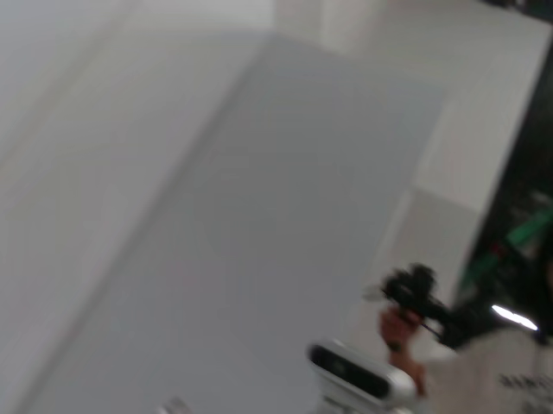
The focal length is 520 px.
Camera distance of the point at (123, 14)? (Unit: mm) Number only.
600
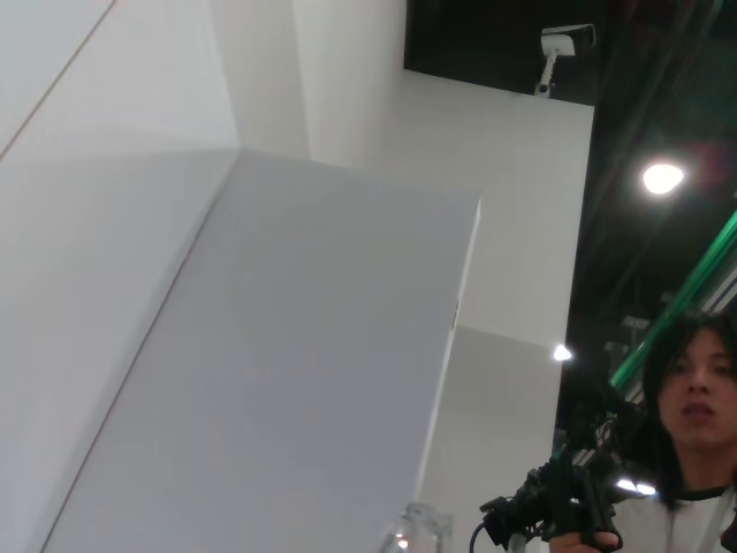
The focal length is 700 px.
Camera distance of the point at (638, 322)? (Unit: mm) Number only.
3697
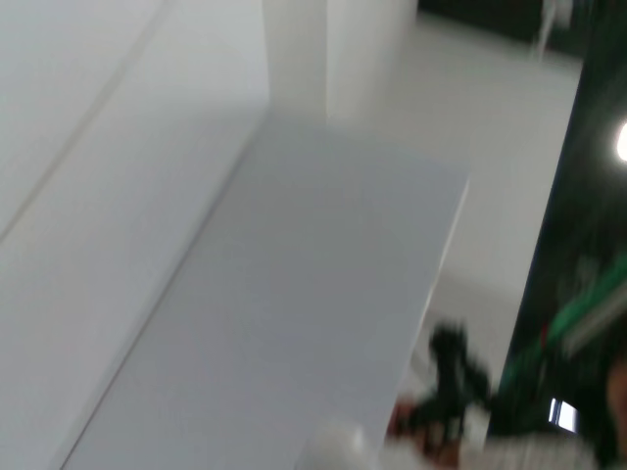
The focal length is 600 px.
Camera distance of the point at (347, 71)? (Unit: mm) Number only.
1598
